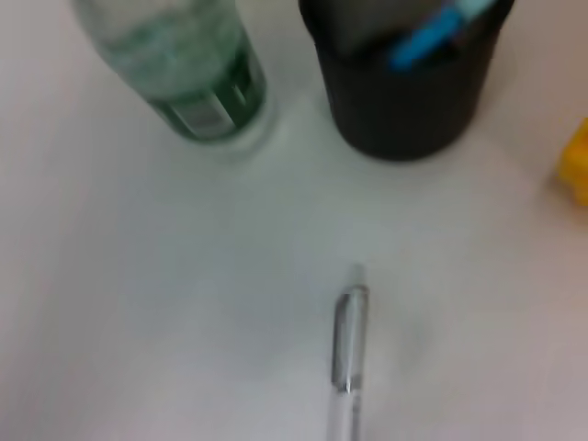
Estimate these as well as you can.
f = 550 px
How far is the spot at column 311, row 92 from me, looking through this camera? 0.321 meters.
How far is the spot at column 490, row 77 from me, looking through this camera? 0.304 meters.
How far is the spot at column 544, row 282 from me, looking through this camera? 0.273 meters.
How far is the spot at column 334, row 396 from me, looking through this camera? 0.271 meters.
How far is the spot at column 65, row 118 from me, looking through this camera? 0.345 meters.
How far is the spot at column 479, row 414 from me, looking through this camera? 0.263 meters.
